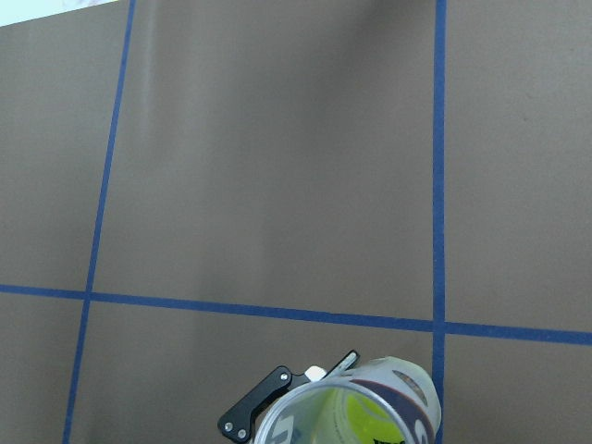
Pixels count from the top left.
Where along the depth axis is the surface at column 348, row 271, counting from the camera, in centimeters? 41.2 cm from the camera.
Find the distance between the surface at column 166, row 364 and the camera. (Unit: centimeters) Its depth is about 46.0 cm.
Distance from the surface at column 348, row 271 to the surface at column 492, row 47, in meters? About 0.254 m.
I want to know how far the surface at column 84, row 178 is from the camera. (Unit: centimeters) Roughly 55.0 cm.
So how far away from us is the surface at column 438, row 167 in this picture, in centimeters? Depth: 40.2 cm.
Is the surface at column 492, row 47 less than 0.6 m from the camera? yes
